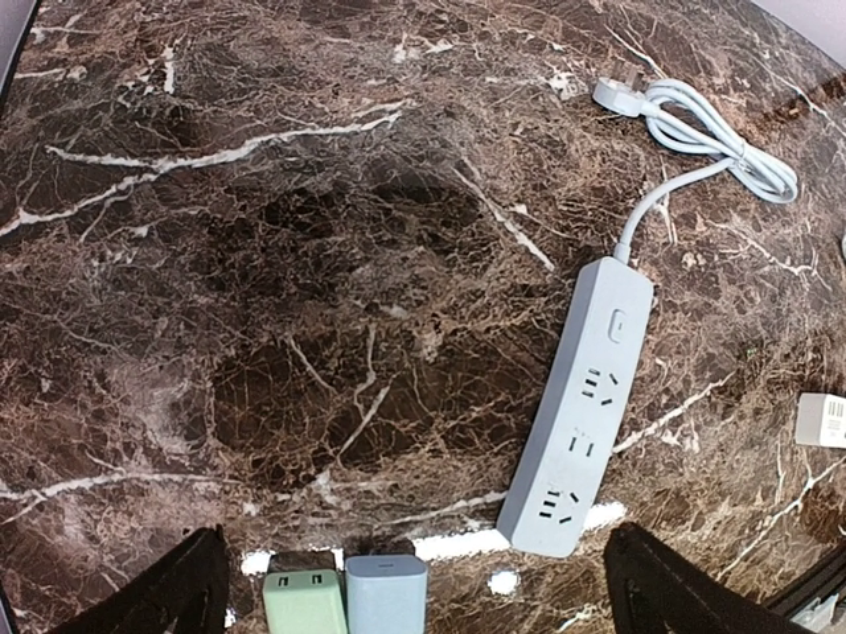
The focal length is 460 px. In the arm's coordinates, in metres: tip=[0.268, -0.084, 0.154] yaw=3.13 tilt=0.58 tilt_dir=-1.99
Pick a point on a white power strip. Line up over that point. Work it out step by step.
White power strip: at (559, 474)
Where the gripper would land: (353, 451)
Error right in the image ≈ 0.106 m
Error up in the image ≈ -0.017 m
Image right, in the arm's axes = (cos(yaw), sin(yaw)) = (cos(3.13), sin(3.13)) = (-1.000, 0.012)
Image up, in the arm's axes = (-sin(yaw), cos(yaw)) = (-0.012, -1.000)
Move = error right × image right + error up × image up = 0.106 × (-1.000, 0.012) + (-0.017) × (-0.012, -1.000) = (-0.106, 0.018) m
Goal = tip + move = (0.268, -0.084) + (-0.106, 0.018) = (0.162, -0.066) m
Distance to move = √((-0.106)² + 0.018²) = 0.108 m
Already lined up (within 0.02 m)? 0.108 ≥ 0.02, so no
